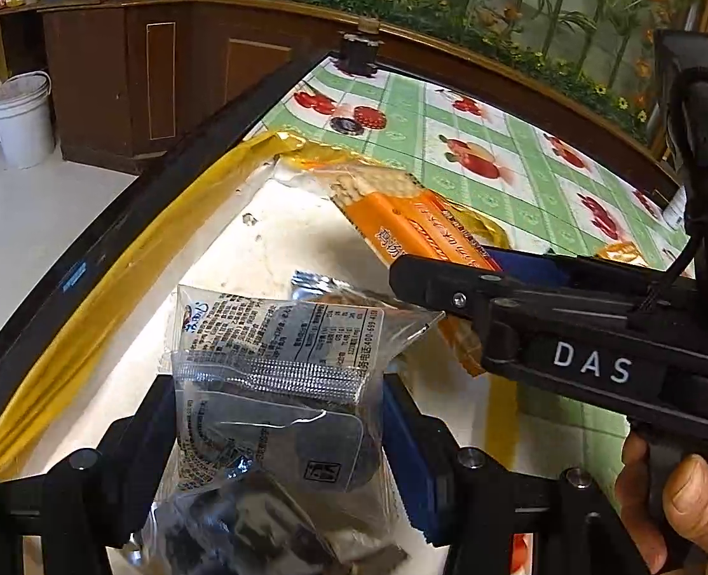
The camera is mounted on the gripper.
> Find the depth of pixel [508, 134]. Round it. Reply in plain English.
Pixel [508, 134] is at a depth of 0.53 m.
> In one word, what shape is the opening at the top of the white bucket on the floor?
Round
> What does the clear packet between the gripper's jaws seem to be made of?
It seems to be made of thin, see-through plastic.
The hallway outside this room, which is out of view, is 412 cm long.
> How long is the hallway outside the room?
412 cm
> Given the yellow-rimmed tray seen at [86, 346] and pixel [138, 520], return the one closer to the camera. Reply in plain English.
Between the yellow-rimmed tray seen at [86, 346] and pixel [138, 520], the one that comes first in depth is pixel [138, 520].
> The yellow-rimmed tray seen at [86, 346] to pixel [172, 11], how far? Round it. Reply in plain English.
distance from the yellow-rimmed tray seen at [86, 346] to pixel [172, 11] is roughly 1.35 m
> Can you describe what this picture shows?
Black gripper jaws are around a clear printed packet above a white surface with yellow edging, with other wrapped packets nearby and a green fruit-patterned tablecloth behind.
